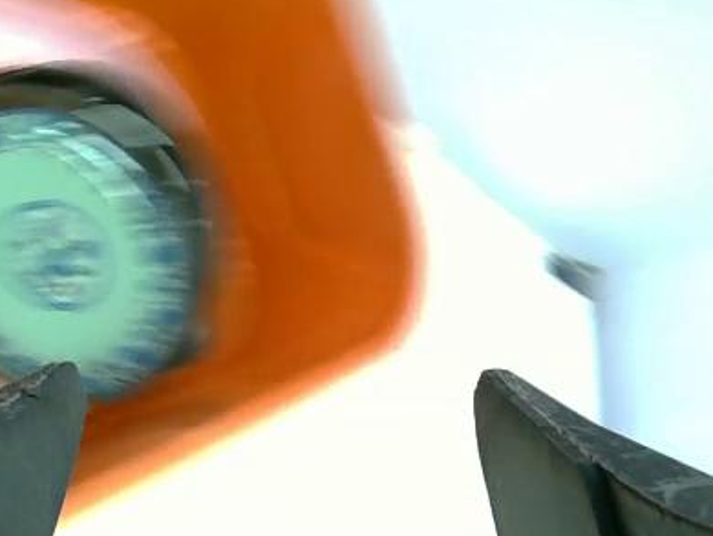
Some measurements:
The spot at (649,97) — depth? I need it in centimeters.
74.6 cm.

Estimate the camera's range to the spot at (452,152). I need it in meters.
0.833 m.

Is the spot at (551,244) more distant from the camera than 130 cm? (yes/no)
No.

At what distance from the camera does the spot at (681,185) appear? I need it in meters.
0.889 m.

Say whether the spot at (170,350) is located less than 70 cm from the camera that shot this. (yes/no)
Yes.

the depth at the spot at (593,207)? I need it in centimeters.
94.0 cm.

